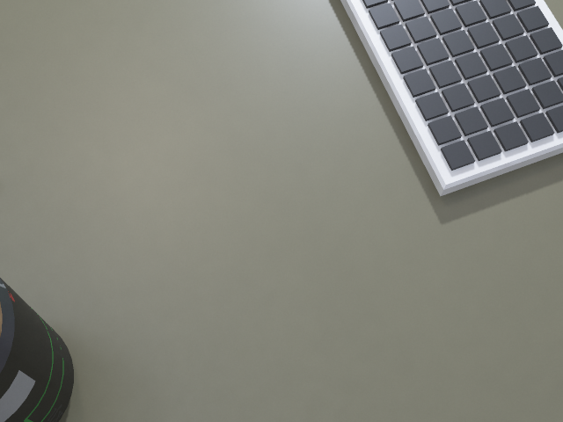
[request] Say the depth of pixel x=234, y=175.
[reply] approximately 49.8 cm
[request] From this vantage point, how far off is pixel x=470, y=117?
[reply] approximately 49.8 cm
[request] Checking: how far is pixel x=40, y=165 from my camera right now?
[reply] approximately 49.8 cm
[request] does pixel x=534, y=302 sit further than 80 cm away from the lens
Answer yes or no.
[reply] no
